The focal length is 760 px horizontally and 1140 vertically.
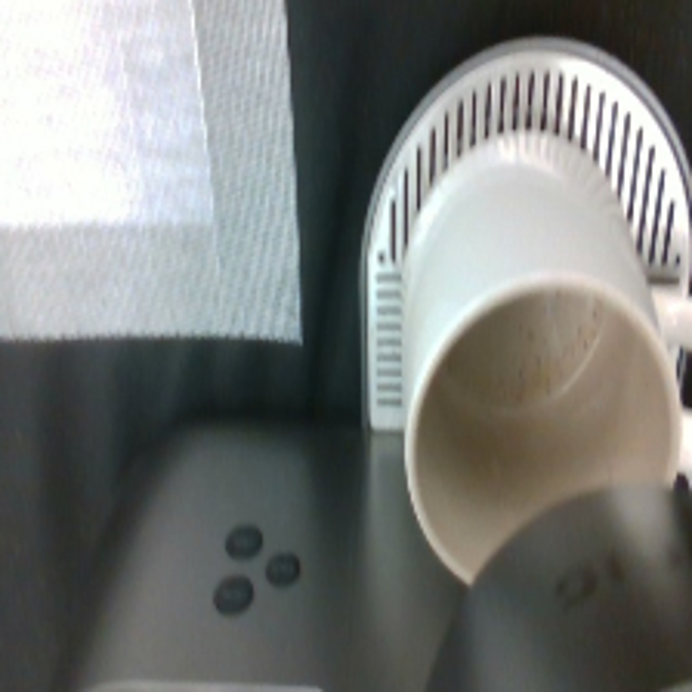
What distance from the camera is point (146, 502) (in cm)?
36.2

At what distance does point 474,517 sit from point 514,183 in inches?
3.62

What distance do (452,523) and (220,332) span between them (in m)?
0.150

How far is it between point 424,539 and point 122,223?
18.1 centimetres

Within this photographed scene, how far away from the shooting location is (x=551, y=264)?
0.255m

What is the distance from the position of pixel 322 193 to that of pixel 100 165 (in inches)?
4.25

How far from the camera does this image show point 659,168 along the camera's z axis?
12.60 inches

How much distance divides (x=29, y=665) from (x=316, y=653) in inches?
10.78

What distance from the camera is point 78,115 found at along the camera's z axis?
36.1cm

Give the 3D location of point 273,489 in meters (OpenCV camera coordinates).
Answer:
(-0.039, 0.045, 0.356)

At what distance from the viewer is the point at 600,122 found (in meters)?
0.315

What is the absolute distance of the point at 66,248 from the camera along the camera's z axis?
385mm

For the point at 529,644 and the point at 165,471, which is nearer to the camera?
the point at 529,644

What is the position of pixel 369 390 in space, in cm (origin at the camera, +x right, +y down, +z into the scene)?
(0.6, 1.5, 37.9)

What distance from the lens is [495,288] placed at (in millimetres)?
253

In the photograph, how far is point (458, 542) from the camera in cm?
30.1

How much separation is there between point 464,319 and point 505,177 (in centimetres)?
6.9

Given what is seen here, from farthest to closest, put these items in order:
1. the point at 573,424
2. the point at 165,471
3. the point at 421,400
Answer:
the point at 165,471, the point at 573,424, the point at 421,400

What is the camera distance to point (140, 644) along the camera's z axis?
30.1cm

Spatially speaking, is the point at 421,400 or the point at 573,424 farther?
the point at 573,424

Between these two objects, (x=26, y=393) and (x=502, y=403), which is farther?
(x=26, y=393)

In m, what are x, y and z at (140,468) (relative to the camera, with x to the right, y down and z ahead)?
(-0.110, 0.041, 0.388)

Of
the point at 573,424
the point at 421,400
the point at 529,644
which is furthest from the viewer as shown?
the point at 573,424
